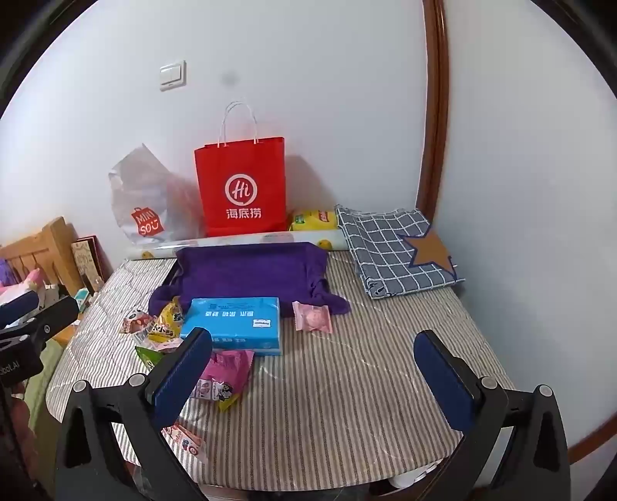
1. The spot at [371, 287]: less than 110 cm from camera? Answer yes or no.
Yes.
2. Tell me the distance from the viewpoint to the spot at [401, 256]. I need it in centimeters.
I'd estimate 54.1 cm.
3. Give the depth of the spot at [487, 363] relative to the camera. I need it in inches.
Close to 12.4 in.
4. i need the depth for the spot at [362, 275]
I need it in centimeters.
It's 50.4 cm away.
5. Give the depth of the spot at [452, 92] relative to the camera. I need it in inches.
Somewhere near 18.7 in.
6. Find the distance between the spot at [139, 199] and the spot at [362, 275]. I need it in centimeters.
The distance is about 57.8 cm.
